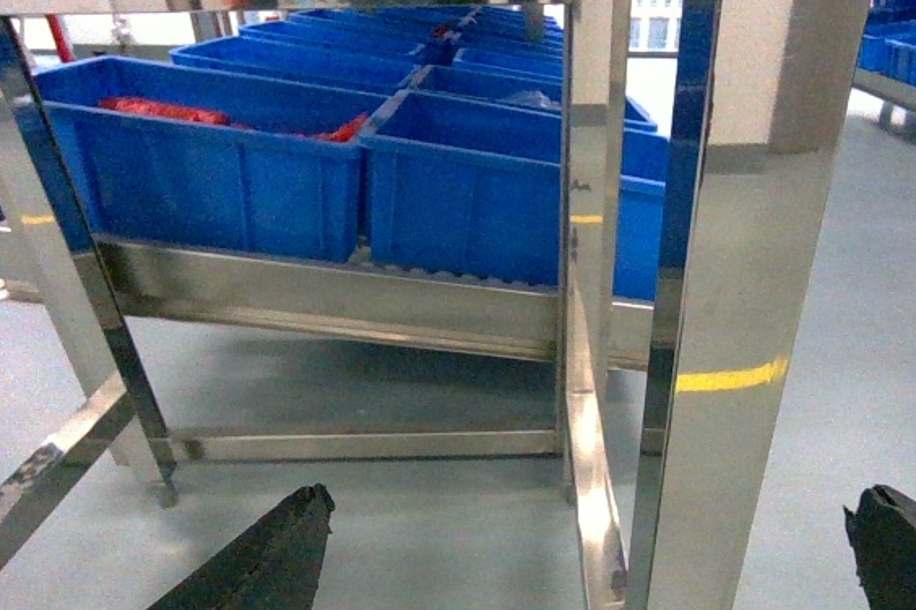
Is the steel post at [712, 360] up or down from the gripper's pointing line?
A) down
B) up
A
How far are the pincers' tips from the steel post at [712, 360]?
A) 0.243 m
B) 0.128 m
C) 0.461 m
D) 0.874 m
B
